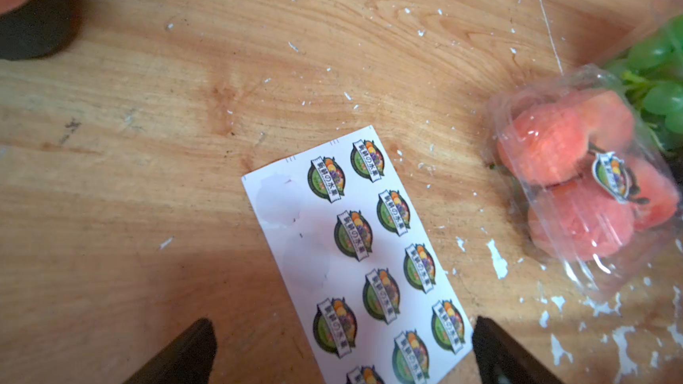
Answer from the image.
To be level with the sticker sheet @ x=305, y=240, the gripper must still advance 0.037 m.
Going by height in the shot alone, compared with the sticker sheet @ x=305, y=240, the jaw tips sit lower.
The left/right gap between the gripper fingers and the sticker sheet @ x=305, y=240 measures 0.017 m left.
